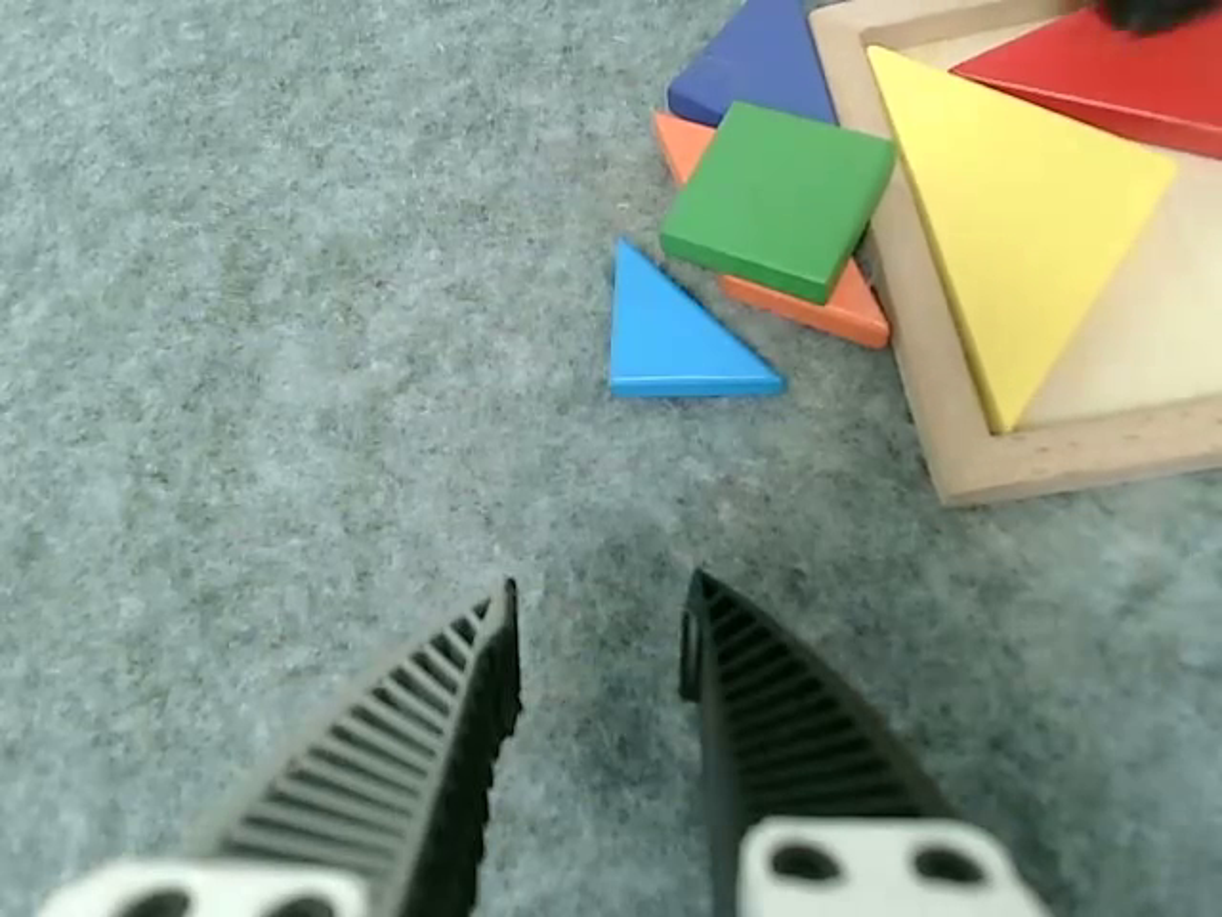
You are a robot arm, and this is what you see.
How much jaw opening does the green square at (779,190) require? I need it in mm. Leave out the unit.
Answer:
34
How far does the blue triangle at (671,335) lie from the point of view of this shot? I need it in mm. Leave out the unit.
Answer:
163
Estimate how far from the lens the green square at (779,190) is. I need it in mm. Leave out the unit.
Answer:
163
